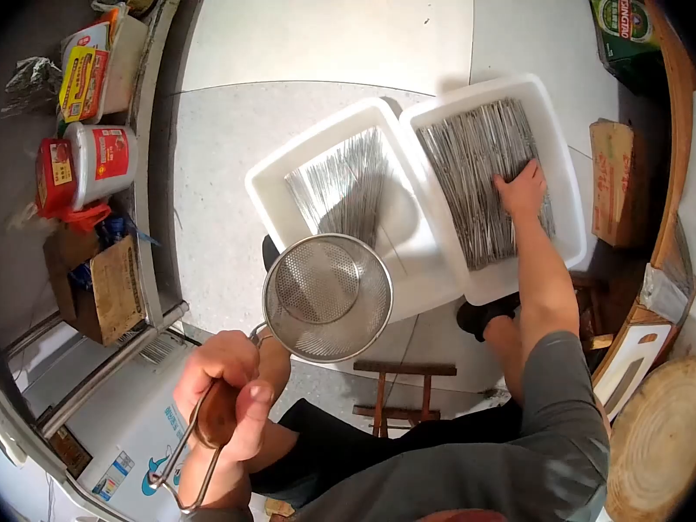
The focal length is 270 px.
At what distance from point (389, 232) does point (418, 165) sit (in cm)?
20.0

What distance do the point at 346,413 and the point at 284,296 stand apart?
0.648m

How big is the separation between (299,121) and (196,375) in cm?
56.2

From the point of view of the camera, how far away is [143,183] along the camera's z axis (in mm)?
523

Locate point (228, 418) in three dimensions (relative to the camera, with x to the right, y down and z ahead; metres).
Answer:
(-0.075, 0.099, 0.135)

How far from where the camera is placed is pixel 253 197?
1.656 ft

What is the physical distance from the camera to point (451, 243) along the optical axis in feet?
1.581

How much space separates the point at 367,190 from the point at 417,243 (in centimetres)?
16.5

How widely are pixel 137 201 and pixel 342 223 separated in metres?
0.537

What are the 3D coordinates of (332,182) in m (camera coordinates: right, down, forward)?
(-0.034, -0.177, 0.590)

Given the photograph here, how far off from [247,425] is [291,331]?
308 mm

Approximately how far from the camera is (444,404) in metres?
0.798

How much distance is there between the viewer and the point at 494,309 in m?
0.549

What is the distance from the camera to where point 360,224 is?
608 millimetres

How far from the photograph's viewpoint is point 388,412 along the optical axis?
78.0 centimetres

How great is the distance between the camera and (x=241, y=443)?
139mm

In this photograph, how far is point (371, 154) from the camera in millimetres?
547

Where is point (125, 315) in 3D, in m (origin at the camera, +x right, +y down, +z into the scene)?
(-0.618, 0.147, 0.541)
